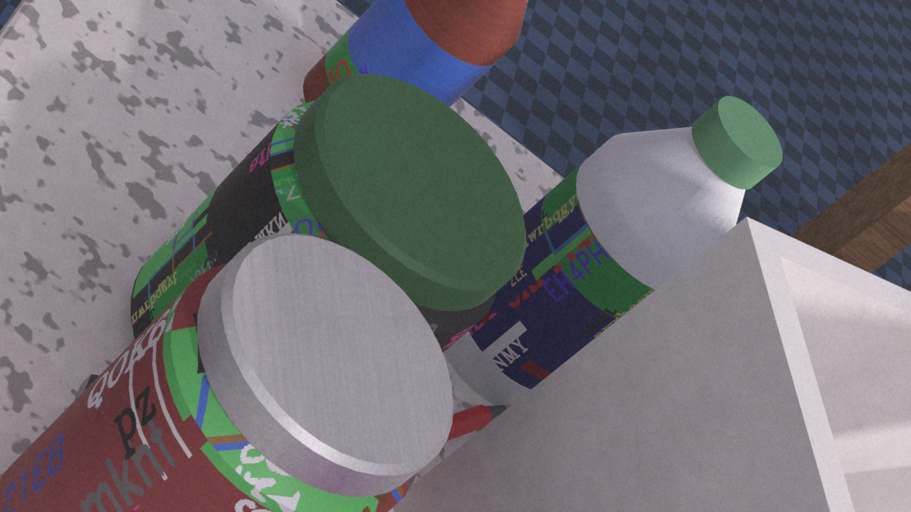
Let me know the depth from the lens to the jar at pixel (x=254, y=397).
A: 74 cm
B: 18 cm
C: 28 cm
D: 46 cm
D
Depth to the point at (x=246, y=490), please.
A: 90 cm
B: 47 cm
B
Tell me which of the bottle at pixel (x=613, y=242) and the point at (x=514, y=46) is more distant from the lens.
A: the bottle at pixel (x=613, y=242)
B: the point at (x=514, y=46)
B
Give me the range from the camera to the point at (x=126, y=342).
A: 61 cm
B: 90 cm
A
